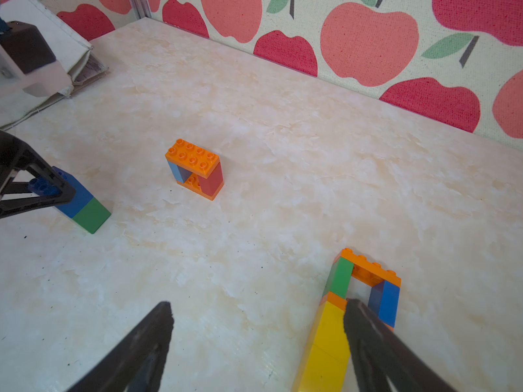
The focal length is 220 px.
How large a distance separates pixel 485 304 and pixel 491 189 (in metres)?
0.19

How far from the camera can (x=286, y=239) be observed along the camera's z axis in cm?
29.2

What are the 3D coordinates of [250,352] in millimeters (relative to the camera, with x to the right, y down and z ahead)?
(-12, 147, 226)

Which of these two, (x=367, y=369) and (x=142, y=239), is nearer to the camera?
(x=367, y=369)

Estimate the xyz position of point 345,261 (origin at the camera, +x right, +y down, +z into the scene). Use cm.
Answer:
(9.4, 6.8, 24.9)

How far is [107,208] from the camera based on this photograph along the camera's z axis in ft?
0.99

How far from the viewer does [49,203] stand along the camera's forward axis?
20.6 cm

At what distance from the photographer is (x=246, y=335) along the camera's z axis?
233mm

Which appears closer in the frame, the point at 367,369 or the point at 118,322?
the point at 367,369

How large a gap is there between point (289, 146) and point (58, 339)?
1.220ft

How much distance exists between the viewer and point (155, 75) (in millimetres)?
482

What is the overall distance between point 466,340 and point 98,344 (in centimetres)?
38.0

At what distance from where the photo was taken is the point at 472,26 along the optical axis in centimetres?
35.9

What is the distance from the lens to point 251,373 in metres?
0.22

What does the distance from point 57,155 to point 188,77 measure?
0.947 feet

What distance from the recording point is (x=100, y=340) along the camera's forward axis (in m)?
0.22

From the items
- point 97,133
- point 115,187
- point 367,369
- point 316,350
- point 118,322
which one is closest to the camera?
point 367,369
